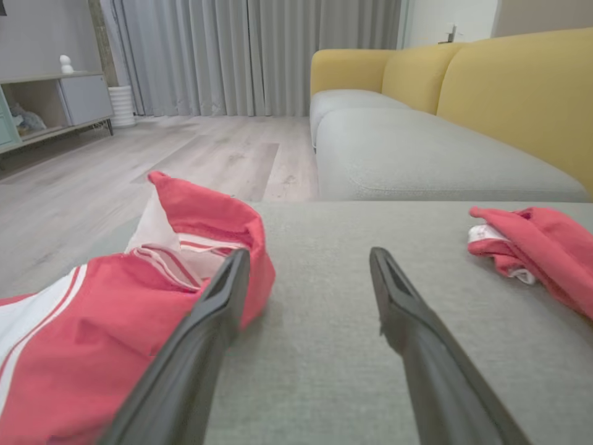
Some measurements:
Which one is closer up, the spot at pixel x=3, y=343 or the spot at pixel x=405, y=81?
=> spot at pixel x=3, y=343
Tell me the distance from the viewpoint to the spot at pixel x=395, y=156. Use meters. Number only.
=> 0.73
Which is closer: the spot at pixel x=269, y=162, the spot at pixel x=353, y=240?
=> spot at pixel x=353, y=240
